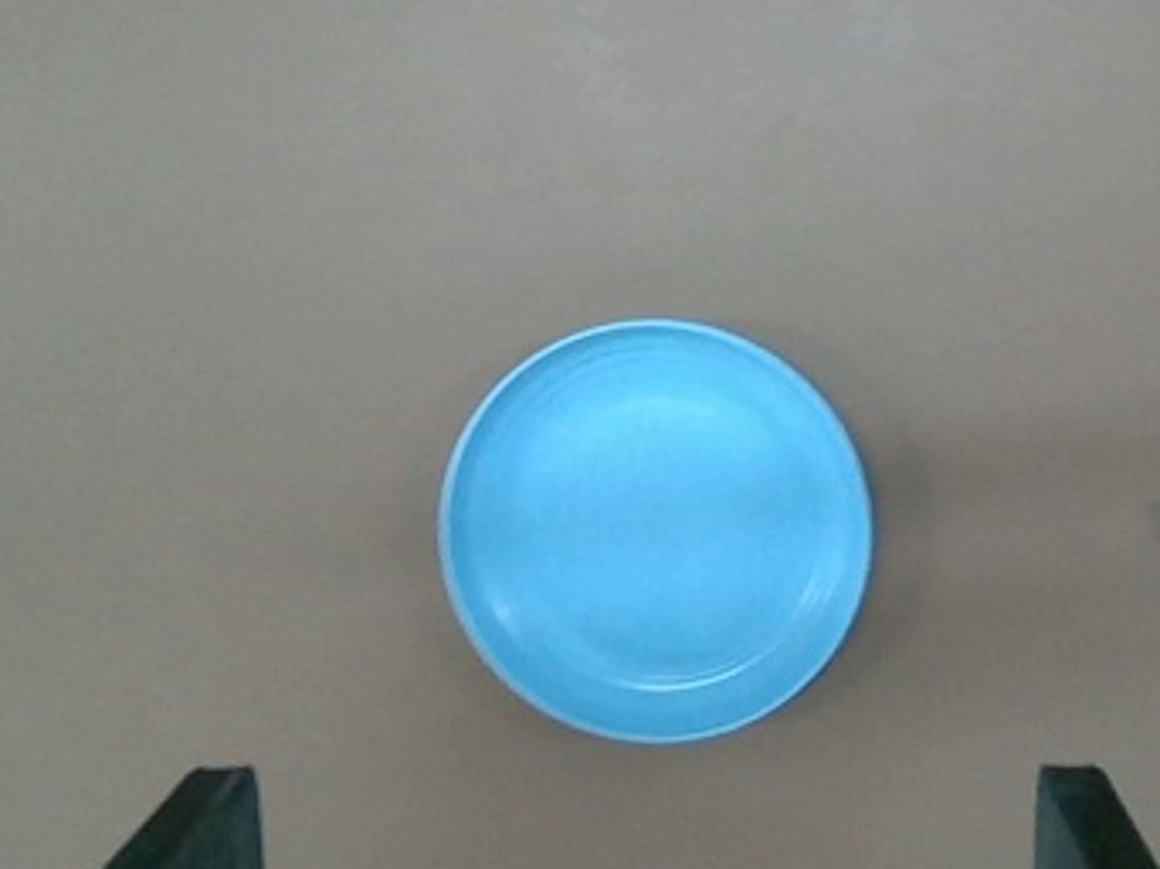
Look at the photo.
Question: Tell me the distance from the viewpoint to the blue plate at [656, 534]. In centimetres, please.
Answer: 62.1 centimetres

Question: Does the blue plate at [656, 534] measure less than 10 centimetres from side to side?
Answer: no

